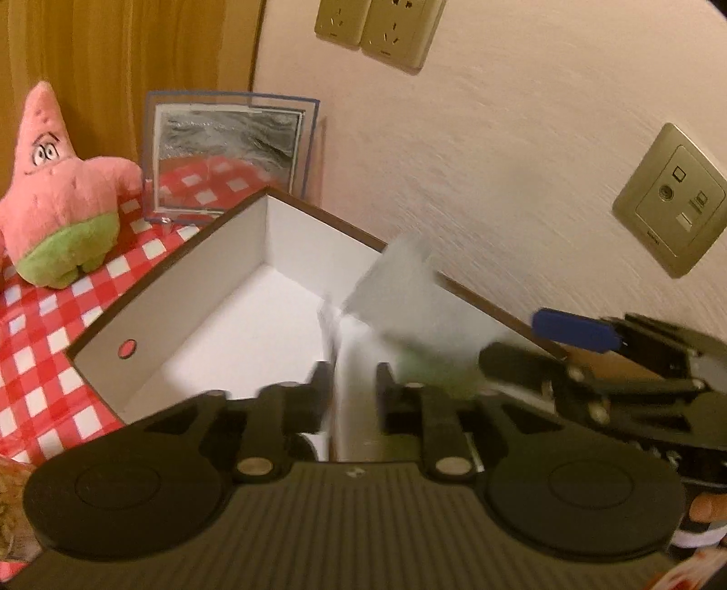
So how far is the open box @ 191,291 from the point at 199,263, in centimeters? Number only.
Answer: 2.8
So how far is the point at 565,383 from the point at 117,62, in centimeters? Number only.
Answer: 54.0
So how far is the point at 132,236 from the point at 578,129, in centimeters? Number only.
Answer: 50.3
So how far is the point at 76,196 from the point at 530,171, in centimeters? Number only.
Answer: 44.8
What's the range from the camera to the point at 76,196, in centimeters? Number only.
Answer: 26.3
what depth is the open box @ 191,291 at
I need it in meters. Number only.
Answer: 0.284
